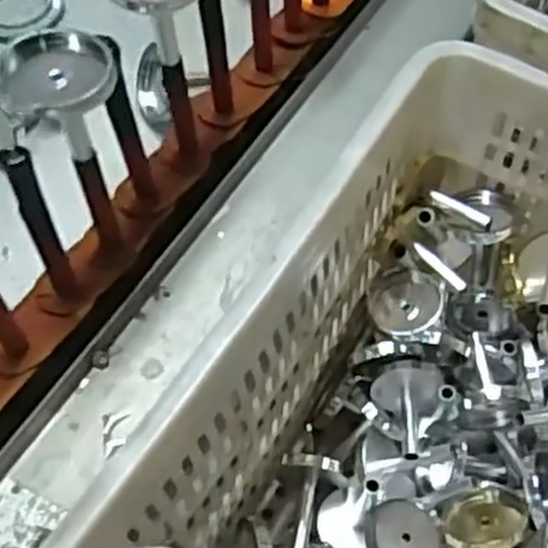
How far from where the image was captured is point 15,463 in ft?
1.841

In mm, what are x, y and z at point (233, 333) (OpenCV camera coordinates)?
(-22, 35, 478)

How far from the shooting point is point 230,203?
664 millimetres

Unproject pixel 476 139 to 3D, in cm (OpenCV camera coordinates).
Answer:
(16.3, -10.8, 63.7)

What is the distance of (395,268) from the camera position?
0.675m

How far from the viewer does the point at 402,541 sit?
0.610 metres

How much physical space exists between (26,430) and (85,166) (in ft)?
0.596

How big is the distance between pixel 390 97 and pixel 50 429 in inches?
12.83

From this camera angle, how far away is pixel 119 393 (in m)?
0.582

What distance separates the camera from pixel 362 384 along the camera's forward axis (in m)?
0.682

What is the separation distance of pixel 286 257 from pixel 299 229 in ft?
0.081

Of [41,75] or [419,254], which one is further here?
[419,254]

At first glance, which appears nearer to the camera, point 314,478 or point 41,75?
point 41,75

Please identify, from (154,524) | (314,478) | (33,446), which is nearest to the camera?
(154,524)

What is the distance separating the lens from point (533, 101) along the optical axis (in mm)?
597

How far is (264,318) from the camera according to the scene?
0.500 m

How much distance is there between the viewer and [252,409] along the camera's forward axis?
0.545 metres

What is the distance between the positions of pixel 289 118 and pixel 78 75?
243 millimetres

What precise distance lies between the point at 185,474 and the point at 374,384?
0.252 metres

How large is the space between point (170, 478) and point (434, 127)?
339mm

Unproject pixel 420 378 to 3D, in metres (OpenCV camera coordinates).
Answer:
(0.130, 0.093, 0.704)

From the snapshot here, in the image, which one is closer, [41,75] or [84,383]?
[41,75]

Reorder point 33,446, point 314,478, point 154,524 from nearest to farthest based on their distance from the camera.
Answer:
point 154,524
point 33,446
point 314,478
